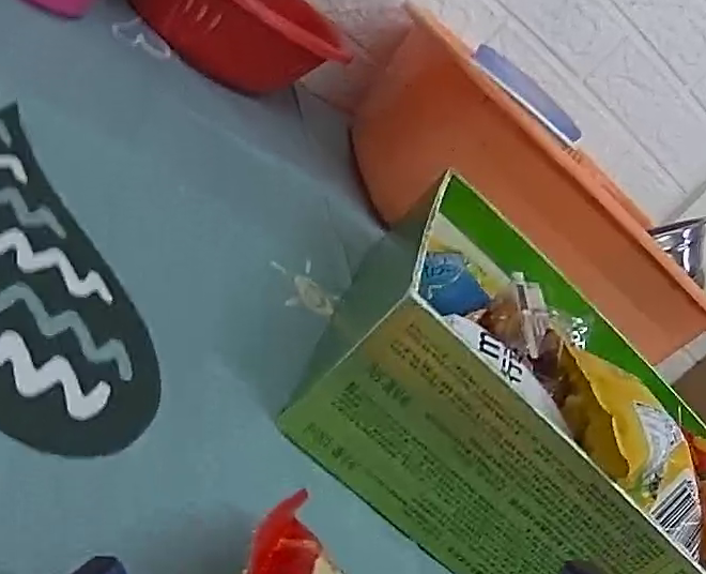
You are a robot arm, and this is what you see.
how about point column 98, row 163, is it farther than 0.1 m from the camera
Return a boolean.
True
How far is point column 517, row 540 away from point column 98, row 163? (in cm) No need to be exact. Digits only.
22
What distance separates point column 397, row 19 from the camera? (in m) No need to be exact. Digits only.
0.65
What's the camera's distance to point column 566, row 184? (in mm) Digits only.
466
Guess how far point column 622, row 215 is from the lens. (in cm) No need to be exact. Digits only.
47
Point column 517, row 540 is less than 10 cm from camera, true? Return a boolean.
False
